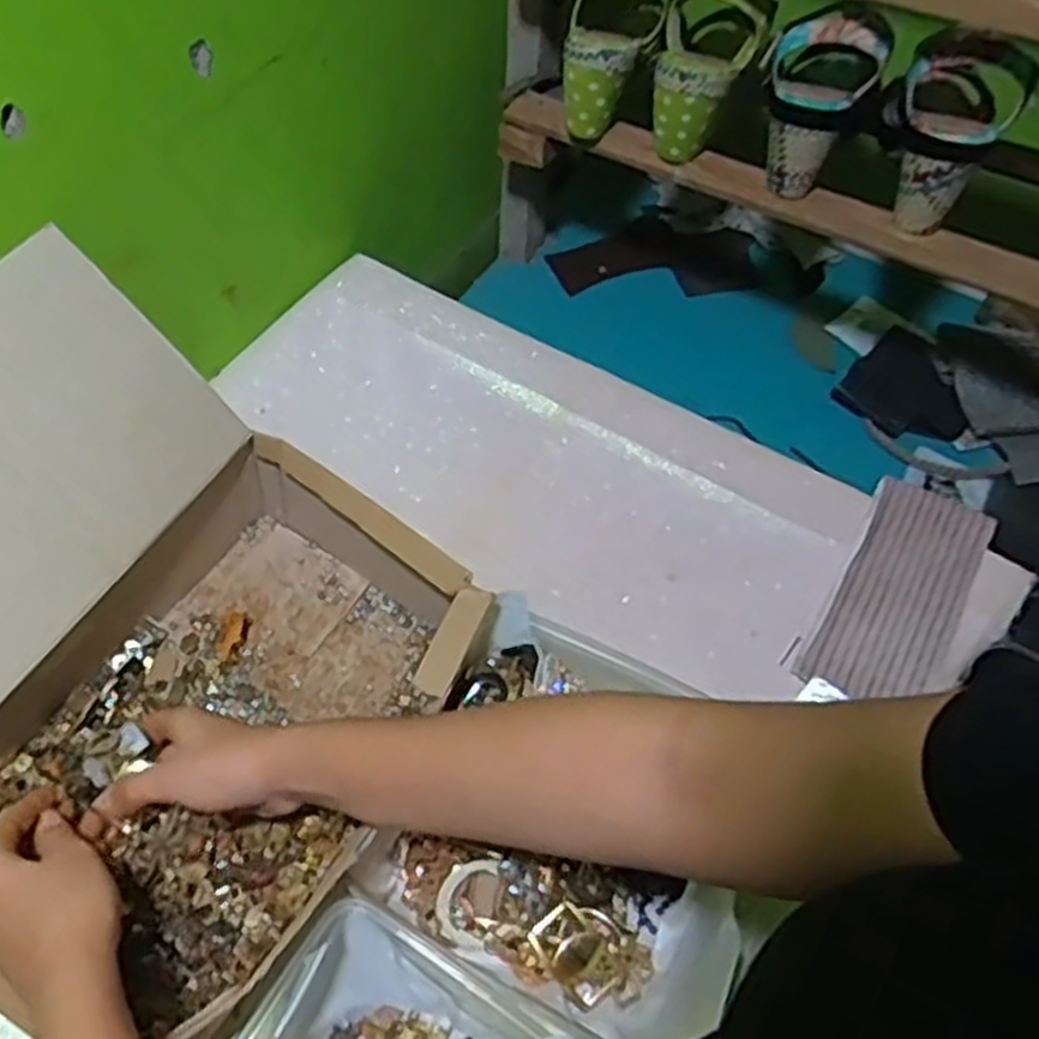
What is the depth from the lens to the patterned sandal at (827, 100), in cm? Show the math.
Opposite edges: (880, 12), (767, 187)
Physical span across the line of sight ≈ 16.3 cm
Span in pixels = √((880 − 767)² + (187 − 12)²) = 208 px
Focal length ≈ 920 px
Depth = focal length × physical span / span in pixels = 920 × 16.3 / 208 = 72.1 cm
